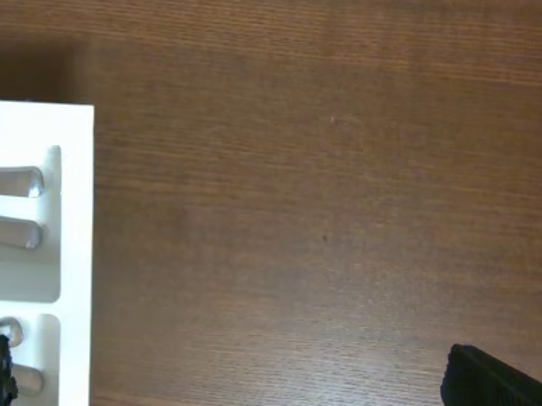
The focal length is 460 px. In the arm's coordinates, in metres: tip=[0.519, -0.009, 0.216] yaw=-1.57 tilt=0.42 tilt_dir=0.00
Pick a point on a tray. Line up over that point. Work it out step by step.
Tray: pixel (73, 229)
Going straight down, the gripper lands at: (226, 248)
Offset right in the image ≈ -0.088 m
Offset up in the image ≈ 0.016 m
Image right, in the arm's axes = (cos(yaw), sin(yaw)) = (cos(-1.57), sin(-1.57)) = (0.001, -1.000)
Image up, in the arm's axes = (-sin(yaw), cos(yaw)) = (1.000, 0.001)
Move = offset right · image right + offset up · image up = -0.088 · (0.001, -1.000) + 0.016 · (1.000, 0.001) = (0.016, 0.088) m
New position = tip + move = (0.519, -0.009) + (0.016, 0.088) = (0.535, 0.079) m
Distance to move = √(0.016² + 0.088²) = 0.089 m
Lined up to begin with (within 0.02 m)? 0.089 ≥ 0.02, so no
